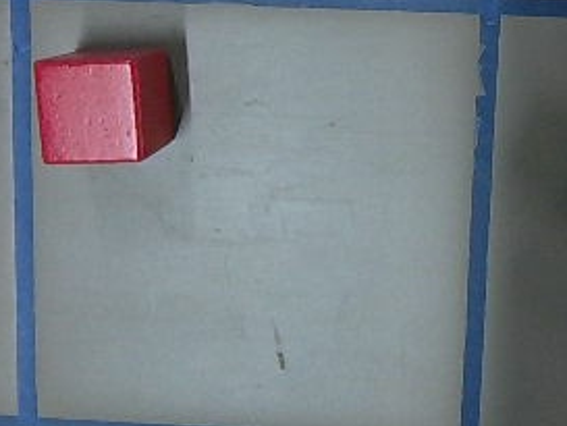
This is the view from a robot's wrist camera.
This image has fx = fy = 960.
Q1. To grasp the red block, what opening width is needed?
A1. Close to 6.5 cm.

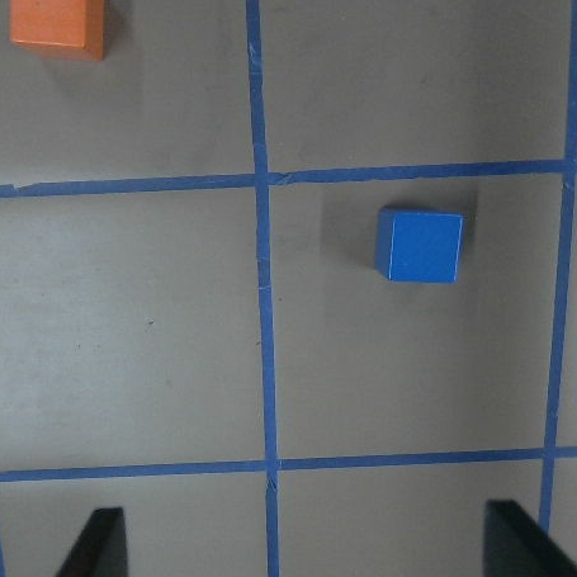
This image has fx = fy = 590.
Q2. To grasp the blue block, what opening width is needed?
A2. Close to 5.9 cm.

